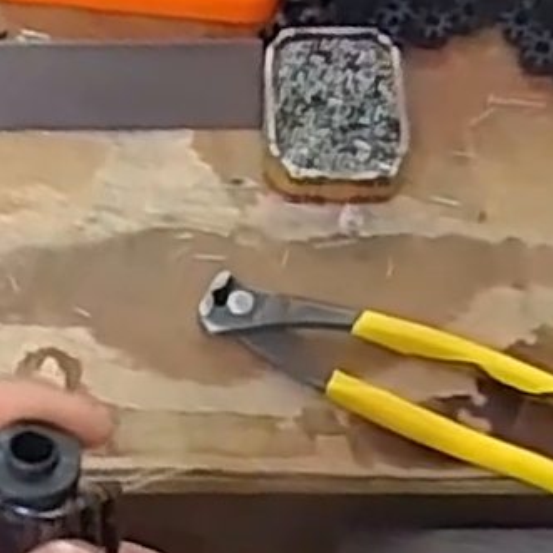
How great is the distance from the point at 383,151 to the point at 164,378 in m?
0.140

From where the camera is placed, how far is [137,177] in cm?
50.5

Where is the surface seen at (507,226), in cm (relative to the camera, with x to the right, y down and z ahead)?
(9.8, -2.1, 50.4)

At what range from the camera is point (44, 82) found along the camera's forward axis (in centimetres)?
52.3

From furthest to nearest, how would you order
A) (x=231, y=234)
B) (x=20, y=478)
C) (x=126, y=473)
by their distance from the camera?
(x=231, y=234) > (x=126, y=473) > (x=20, y=478)

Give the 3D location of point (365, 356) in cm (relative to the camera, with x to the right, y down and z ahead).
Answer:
(3.5, 3.2, 46.0)

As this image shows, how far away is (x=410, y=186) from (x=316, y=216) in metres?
0.045

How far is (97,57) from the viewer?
0.526 metres

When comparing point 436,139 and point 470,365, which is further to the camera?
point 436,139

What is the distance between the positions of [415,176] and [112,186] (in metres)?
0.133

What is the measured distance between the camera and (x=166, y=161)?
513mm

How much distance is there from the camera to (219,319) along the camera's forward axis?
0.455 metres

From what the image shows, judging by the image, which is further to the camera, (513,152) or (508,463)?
(513,152)

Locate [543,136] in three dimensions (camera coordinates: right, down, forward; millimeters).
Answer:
(119, -63, 534)

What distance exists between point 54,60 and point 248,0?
9.4 centimetres

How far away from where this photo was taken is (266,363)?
0.455m

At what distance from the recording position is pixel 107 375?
0.447 meters

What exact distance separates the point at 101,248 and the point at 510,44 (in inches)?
8.70

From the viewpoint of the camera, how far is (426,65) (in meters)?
0.551

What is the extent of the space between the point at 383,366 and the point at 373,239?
0.064 m

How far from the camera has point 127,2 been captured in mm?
549

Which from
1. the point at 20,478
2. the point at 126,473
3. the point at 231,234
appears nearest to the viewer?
the point at 20,478

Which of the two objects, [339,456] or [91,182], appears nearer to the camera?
[339,456]
